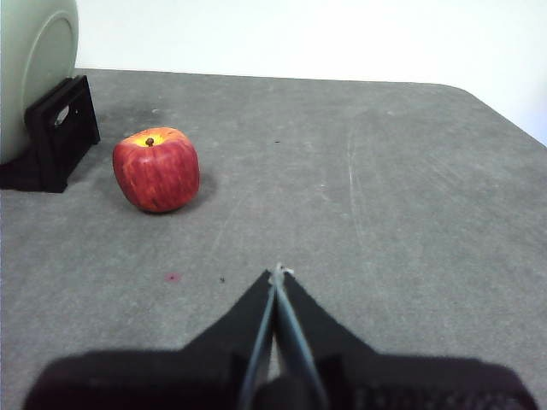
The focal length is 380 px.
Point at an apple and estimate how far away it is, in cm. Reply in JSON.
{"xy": [155, 162], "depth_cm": 31.6}
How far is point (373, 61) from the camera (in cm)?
71.0
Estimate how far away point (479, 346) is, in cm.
25.5
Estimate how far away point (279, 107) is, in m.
0.602
